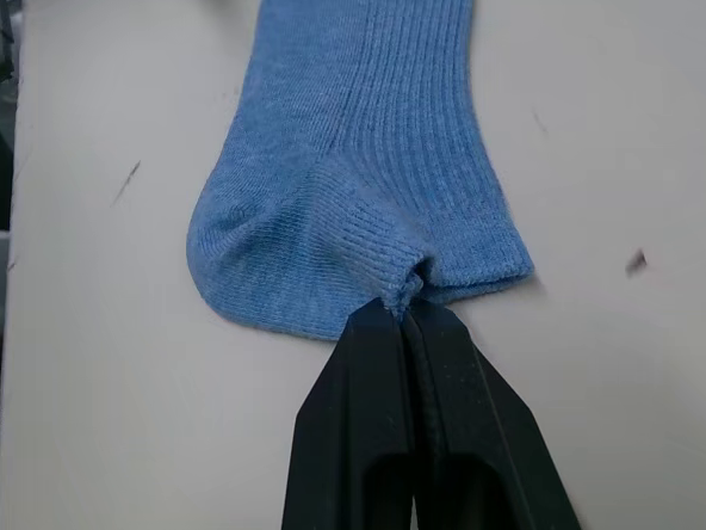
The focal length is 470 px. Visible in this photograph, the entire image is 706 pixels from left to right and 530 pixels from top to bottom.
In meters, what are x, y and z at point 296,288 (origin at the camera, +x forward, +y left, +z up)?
(0.113, 0.014, -0.006)

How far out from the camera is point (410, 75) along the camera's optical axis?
0.141 m

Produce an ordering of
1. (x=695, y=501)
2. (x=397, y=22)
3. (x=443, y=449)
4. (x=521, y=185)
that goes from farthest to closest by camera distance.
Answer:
(x=397, y=22), (x=521, y=185), (x=695, y=501), (x=443, y=449)

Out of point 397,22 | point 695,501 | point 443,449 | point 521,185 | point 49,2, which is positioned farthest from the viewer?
point 49,2

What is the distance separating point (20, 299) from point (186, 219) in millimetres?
56

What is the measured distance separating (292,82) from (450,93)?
50 mm

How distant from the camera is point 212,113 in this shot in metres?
0.162

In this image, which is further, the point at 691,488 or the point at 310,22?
the point at 310,22

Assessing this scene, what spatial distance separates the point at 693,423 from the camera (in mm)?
89

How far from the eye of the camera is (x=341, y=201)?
113 millimetres

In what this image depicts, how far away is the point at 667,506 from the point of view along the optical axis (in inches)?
3.30

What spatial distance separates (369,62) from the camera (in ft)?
0.481

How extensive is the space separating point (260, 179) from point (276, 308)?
0.040m

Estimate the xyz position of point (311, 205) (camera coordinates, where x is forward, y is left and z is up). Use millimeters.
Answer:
(118, 10, 15)

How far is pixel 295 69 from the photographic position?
153 mm

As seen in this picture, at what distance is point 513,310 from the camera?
0.342 feet

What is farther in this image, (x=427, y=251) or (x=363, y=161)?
(x=363, y=161)

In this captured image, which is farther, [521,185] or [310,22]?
[310,22]

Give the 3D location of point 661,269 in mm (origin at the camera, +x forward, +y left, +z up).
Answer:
(104, -70, -1)

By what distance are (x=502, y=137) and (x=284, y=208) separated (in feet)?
0.207

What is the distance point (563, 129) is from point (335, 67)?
0.072 meters

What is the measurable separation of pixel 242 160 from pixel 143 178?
0.131 ft

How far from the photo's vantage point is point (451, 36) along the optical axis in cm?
14.8
